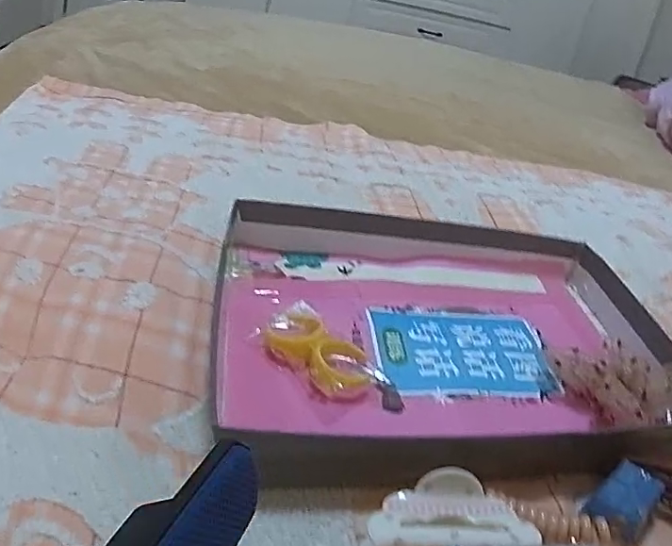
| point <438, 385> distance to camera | 14 in |
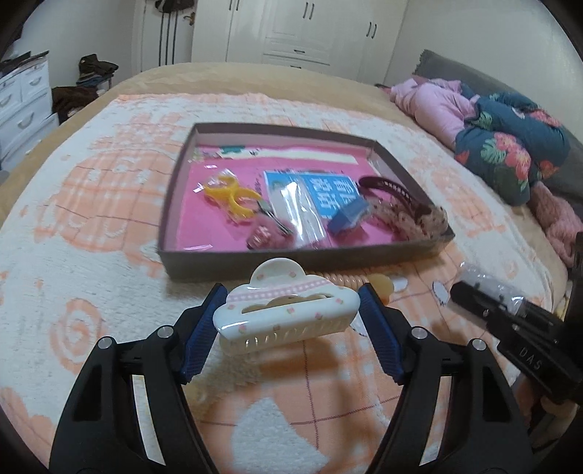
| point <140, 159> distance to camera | 10 in |
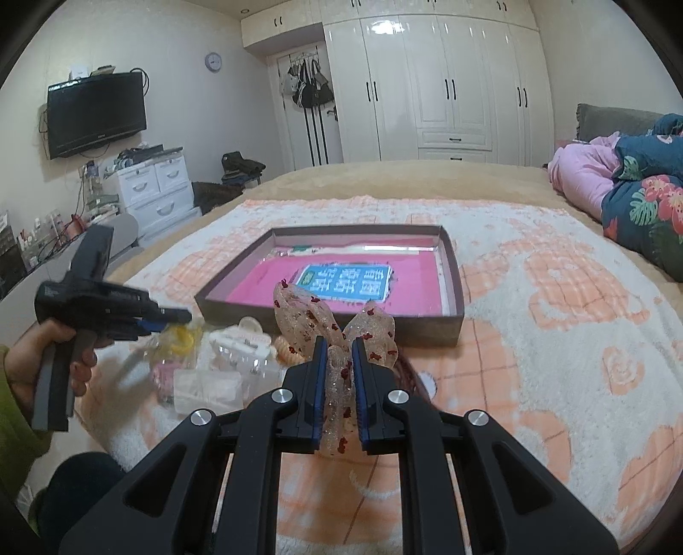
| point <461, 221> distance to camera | 19 in |
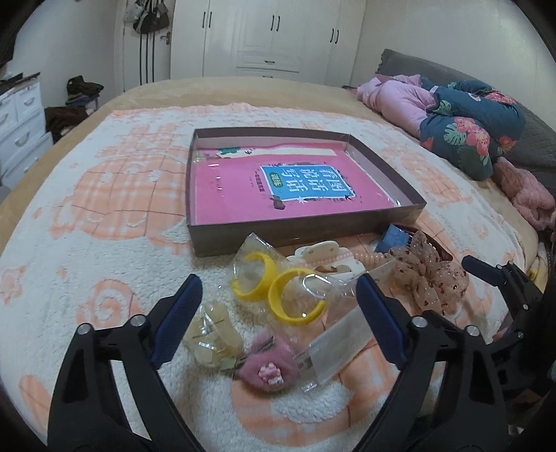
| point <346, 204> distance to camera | 11 in |
